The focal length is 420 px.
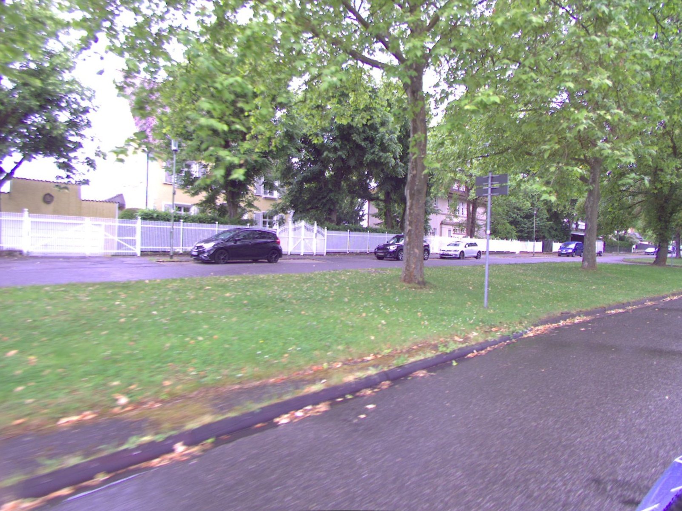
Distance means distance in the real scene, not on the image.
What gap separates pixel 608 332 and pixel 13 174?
2108 cm

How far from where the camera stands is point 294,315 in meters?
7.16

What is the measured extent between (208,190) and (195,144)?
70.1ft

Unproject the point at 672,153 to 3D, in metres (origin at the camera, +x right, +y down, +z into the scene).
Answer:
(20.49, -6.07, 25.67)

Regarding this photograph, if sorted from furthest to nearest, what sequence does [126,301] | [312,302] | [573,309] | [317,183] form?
[317,183] > [573,309] > [312,302] > [126,301]

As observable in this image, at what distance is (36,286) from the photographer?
319 inches

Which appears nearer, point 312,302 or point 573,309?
point 312,302

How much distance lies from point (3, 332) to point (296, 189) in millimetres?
26797

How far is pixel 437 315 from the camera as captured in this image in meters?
8.04

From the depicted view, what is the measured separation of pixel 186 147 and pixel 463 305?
20.8 feet

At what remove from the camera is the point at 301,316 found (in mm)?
7127

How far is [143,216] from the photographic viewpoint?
2084 centimetres

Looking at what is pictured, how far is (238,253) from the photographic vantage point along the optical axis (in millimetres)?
18161

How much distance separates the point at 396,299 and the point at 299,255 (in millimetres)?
15980

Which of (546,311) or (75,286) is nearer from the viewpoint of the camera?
(75,286)

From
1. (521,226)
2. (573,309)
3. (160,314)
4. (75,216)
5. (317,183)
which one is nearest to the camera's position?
(160,314)

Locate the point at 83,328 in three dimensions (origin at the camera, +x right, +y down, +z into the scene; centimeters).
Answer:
(-337, 92, 561)

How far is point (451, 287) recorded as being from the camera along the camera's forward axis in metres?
11.6

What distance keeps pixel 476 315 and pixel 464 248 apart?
2443 centimetres

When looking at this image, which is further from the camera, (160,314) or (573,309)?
(573,309)

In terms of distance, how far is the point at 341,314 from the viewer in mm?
7519

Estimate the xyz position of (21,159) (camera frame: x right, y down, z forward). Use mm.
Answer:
(-12920, -3724, 17339)

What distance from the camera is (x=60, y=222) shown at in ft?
72.7
